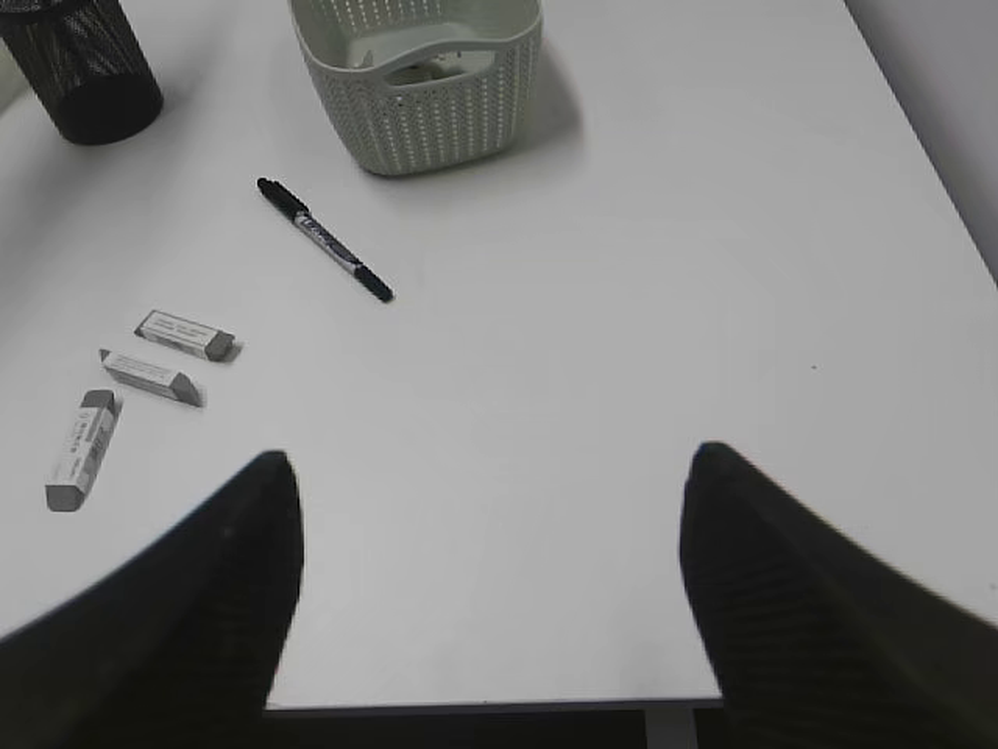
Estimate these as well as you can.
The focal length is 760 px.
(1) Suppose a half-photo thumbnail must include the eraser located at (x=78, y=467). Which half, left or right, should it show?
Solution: Left
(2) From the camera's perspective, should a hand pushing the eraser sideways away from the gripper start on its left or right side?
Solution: Right
